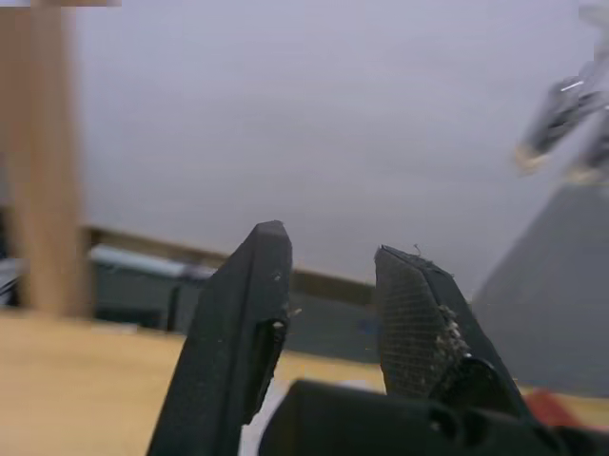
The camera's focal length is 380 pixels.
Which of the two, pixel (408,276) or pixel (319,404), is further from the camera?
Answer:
Pixel (408,276).
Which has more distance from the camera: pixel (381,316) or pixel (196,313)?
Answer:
Pixel (381,316).
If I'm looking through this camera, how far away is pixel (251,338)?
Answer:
Roughly 60 millimeters.
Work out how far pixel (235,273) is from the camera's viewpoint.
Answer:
Roughly 71 millimeters.
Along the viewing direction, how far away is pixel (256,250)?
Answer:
Roughly 77 millimeters.
